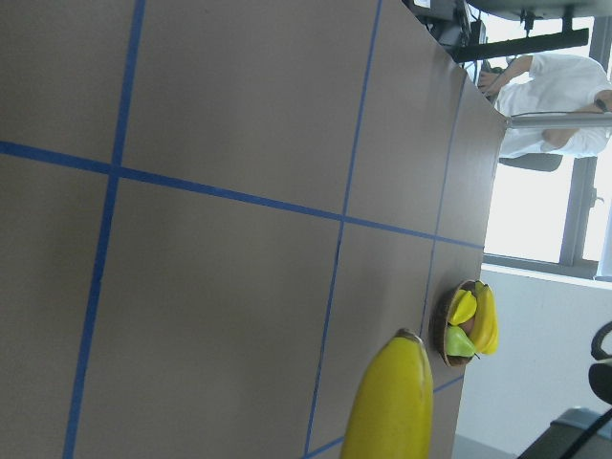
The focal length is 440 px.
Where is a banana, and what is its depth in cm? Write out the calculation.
Pixel: (389, 421)
Endpoints: (357, 392), (432, 398)
Apparent span = √((432 − 357)² + (398 − 392)²) = 75 px
Real span ≈ 3.6 cm
Depth = focal length × real span ÷ apparent span = 440 × 3.6 ÷ 75 = 21.1 cm
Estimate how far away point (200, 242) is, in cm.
50.0
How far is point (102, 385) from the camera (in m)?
0.429
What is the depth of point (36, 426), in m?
0.384
